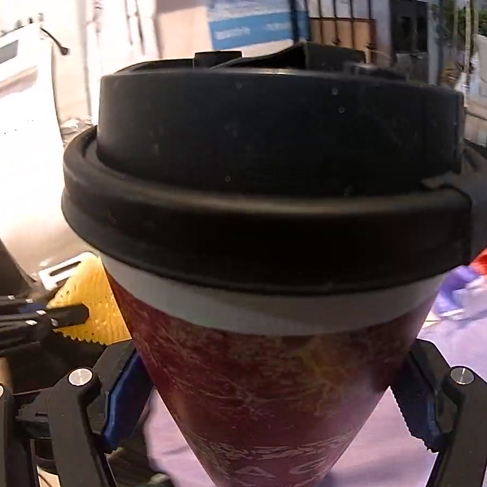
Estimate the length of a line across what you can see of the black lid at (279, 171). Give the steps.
Actual size: about 2.6 cm
Opposite edges: (272, 293), (286, 69)
Apparent size = sqrt((286 - 272)^2 + (293 - 69)^2) = 224 px
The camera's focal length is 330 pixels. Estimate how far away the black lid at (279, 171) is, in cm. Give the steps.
Distance = focal length * actual size / apparent size = 330 * 2.6 / 224 = 3.8 cm
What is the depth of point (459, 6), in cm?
169.6
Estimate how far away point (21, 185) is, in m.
0.848
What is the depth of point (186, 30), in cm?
128.7
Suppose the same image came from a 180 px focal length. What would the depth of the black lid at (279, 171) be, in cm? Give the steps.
Distance = focal length * actual size / apparent size = 180 * 2.6 / 224 = 2.1 cm
